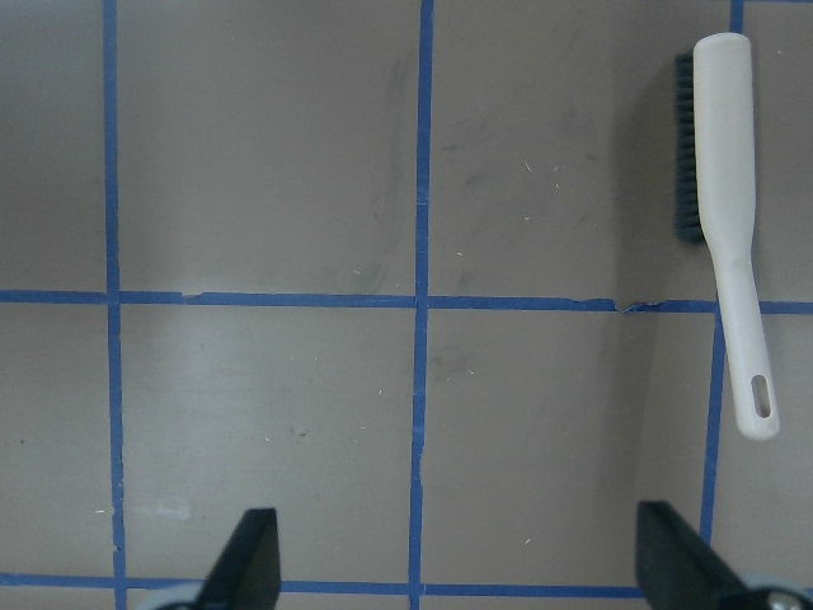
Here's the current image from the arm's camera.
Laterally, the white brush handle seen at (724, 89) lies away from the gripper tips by 20.1 centimeters right.
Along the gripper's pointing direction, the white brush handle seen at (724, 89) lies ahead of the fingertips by 26.3 centimeters.
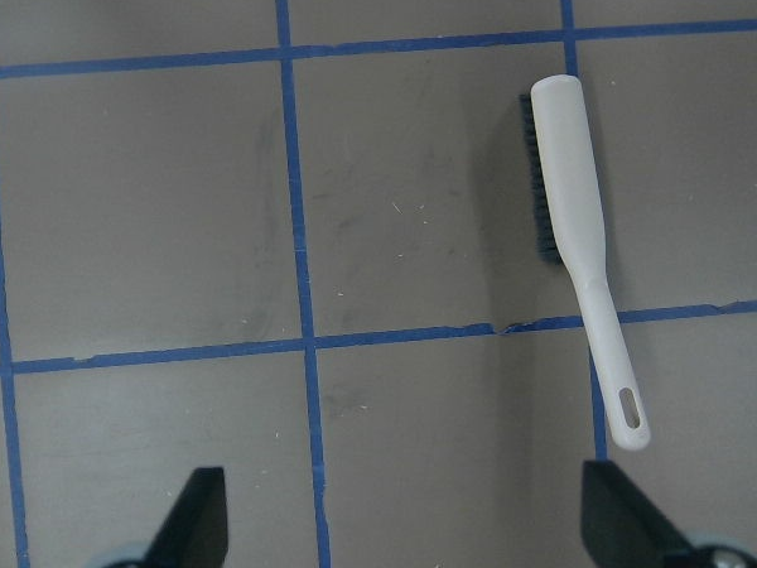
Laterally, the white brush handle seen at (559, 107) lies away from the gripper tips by 13.7 centimeters right.
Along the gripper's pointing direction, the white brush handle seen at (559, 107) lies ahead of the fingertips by 29.3 centimeters.
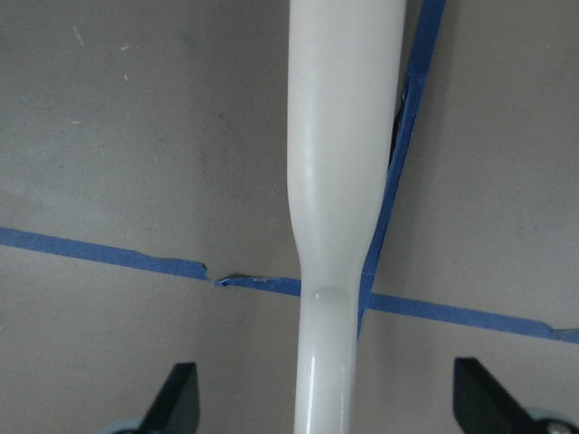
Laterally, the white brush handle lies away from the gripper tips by 0.6 centimeters right.
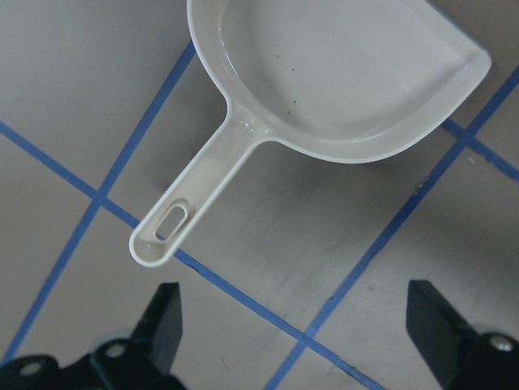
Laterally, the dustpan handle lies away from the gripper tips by 5.2 centimeters left.
